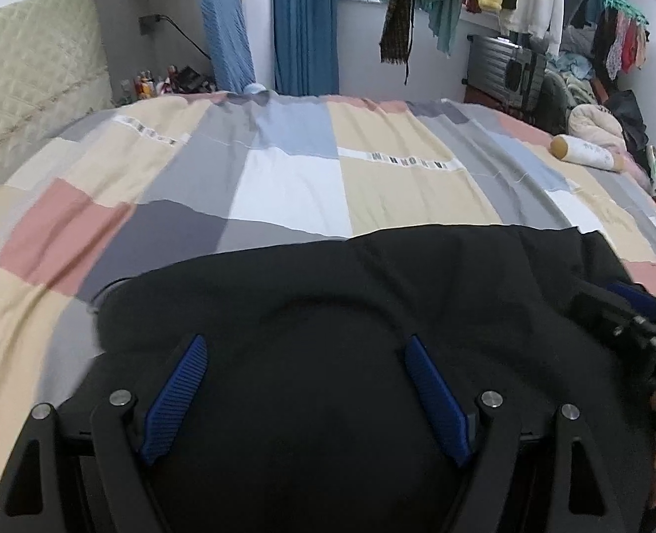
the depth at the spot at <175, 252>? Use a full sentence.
As far as I can tell, the spot at <175, 252> is 29.8 cm from the camera.
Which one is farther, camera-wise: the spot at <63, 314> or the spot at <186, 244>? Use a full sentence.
Of the two, the spot at <63, 314> and the spot at <186, 244>, the farther is the spot at <186, 244>.
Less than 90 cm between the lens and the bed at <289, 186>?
yes
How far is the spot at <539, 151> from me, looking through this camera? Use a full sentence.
The depth at the spot at <539, 151> is 54.1 cm.
